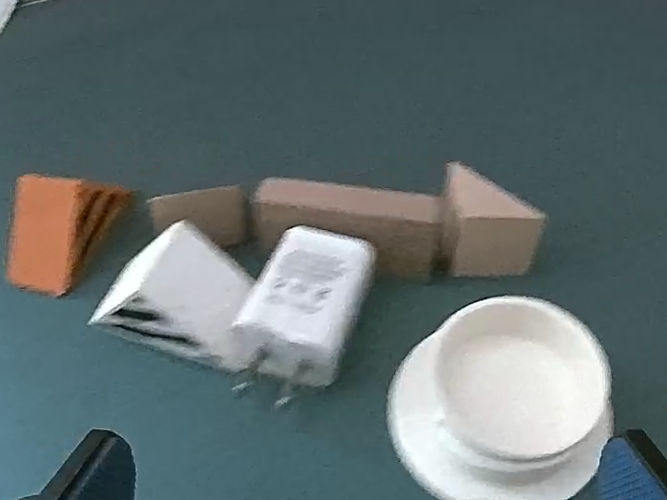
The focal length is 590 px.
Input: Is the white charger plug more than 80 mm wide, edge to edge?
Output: No
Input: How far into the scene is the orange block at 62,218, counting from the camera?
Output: 195 mm
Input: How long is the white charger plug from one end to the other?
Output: 49 mm
